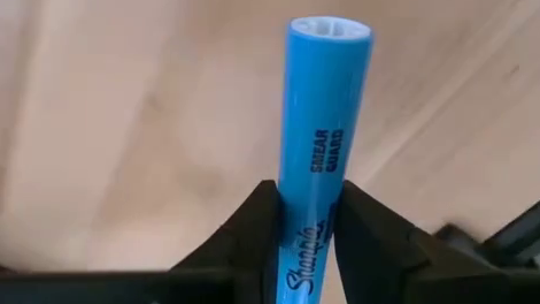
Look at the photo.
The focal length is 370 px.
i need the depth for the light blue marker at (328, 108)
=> 78 mm
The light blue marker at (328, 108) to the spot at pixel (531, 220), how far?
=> 124 mm
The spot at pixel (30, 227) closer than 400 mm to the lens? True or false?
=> true
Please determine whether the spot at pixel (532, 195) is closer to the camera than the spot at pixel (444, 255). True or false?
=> false
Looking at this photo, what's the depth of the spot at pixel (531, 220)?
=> 150 mm
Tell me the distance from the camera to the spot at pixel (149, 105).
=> 146 mm
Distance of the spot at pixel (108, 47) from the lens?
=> 135 mm
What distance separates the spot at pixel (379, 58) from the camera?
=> 123 mm
